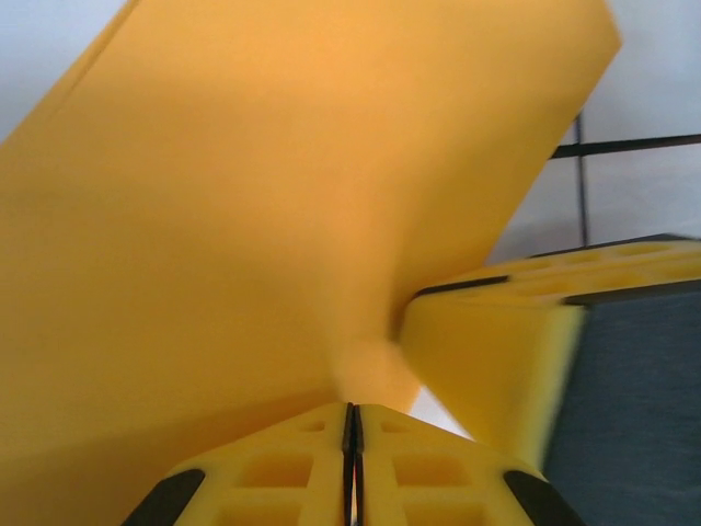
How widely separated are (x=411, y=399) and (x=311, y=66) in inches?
3.16

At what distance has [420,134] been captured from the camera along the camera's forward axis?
104 mm

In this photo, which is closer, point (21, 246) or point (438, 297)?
point (21, 246)

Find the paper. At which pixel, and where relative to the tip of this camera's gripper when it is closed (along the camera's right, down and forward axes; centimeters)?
(285, 208), offset (-1.4, -4.5, -0.7)

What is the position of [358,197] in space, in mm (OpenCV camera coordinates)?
(2, -15, 95)

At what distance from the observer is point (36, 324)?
66 mm

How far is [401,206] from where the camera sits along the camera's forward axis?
0.102 m

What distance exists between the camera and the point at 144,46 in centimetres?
7.2

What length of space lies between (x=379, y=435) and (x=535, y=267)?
2.34 inches

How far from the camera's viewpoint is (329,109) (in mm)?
90

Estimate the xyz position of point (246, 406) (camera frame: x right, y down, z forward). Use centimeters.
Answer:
(-2.0, 2.8, 8.6)

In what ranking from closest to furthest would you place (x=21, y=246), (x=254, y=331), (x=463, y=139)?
(x=21, y=246)
(x=254, y=331)
(x=463, y=139)

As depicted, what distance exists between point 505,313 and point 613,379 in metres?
0.019

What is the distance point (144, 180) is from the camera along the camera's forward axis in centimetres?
7.3

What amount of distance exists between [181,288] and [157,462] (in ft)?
0.104

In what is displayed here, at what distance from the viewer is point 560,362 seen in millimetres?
71

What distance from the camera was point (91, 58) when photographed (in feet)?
0.228

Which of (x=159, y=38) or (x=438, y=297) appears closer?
(x=159, y=38)
